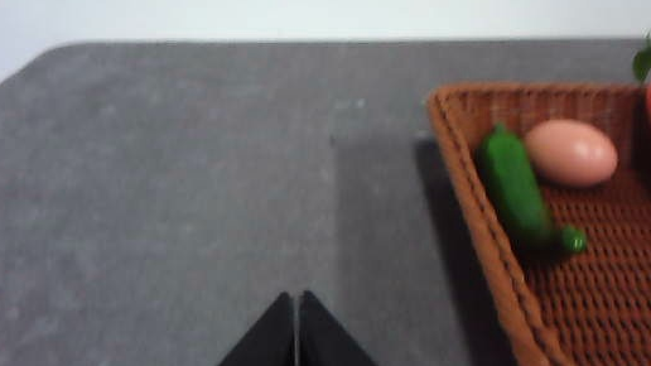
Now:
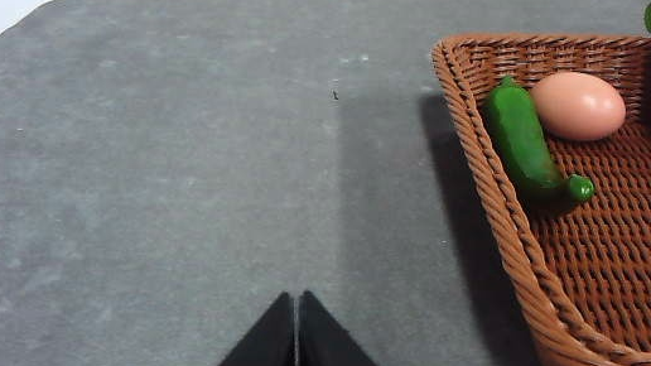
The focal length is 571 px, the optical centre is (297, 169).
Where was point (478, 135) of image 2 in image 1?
[472, 185]
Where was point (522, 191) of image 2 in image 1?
[517, 241]
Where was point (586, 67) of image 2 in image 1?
[577, 115]
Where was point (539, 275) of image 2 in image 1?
[534, 329]
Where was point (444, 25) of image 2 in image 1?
[438, 71]
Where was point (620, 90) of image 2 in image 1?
[611, 137]
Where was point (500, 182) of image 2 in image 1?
[494, 233]
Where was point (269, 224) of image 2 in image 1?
[267, 272]
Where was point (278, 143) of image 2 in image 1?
[276, 189]
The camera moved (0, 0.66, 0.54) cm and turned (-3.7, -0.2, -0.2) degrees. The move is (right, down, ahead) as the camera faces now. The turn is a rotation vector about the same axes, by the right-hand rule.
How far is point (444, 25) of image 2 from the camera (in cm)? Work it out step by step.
Match in image 1: (438, 71)
Lens distortion: small
With the camera's turn undone = (438, 71) rotated by (3.7, 0.2, 0.2) degrees = (442, 33)
Parallax in y = 33 − 25 = 8 px, too small to triangulate
Estimated depth ≈ 60.5 cm
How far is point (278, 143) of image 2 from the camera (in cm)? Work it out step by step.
Match in image 1: (276, 189)
Lens distortion: small
With the camera's turn undone = (276, 189) rotated by (3.7, 0.2, 0.2) degrees = (278, 152)
Parallax in y = 152 − 143 = 9 px, too small to triangulate
Estimated depth ≈ 40.8 cm
